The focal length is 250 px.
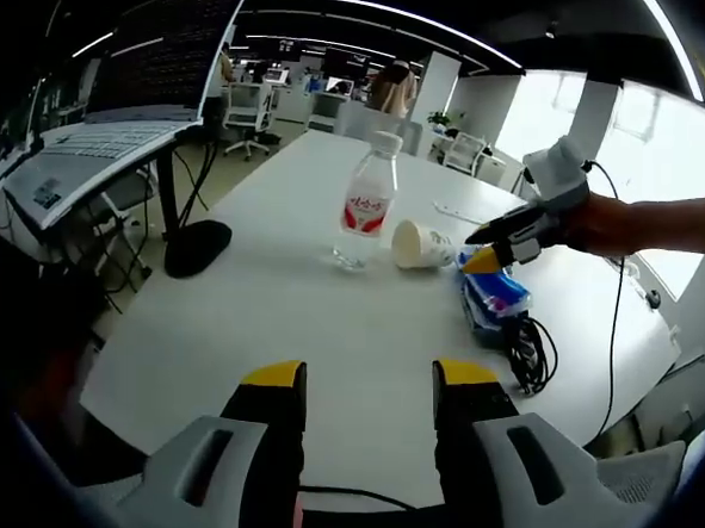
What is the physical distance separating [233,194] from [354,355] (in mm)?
350

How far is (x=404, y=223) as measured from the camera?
1.145ft

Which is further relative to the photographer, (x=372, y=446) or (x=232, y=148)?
(x=232, y=148)

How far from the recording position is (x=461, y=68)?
440.0cm

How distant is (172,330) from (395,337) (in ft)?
0.757

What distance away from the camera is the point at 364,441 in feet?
0.543

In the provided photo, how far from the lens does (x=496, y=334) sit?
0.957 ft

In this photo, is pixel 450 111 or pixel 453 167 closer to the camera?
pixel 453 167

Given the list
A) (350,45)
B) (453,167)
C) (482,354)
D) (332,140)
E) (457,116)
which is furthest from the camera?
(457,116)

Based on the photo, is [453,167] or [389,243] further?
[453,167]

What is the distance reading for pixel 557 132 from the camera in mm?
2305

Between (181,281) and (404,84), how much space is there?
2.861 m

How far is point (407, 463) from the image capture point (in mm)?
154

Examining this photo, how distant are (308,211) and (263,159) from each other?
2.653 m

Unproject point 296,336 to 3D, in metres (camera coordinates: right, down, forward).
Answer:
(-0.055, 0.070, 0.233)

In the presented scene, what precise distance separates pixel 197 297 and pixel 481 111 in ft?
19.548

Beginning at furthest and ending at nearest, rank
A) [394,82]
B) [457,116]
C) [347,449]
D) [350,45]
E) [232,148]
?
[457,116], [350,45], [232,148], [394,82], [347,449]

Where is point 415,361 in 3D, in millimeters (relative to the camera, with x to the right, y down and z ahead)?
(64, 101, 240)

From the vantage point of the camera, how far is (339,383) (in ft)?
0.672

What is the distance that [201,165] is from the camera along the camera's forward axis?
85.20 inches

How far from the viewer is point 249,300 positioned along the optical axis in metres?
0.249

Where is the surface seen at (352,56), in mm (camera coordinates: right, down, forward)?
(-56, -2756, 2520)

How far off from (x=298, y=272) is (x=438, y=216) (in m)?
0.388
